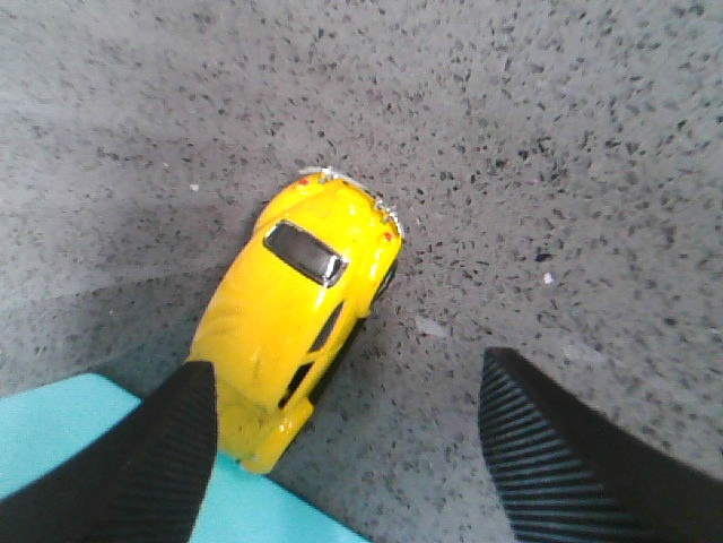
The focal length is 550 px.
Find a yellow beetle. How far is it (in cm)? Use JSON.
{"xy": [314, 265], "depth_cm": 17.0}
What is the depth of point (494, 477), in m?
0.107
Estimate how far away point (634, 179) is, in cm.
17.1
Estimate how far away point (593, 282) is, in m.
0.178
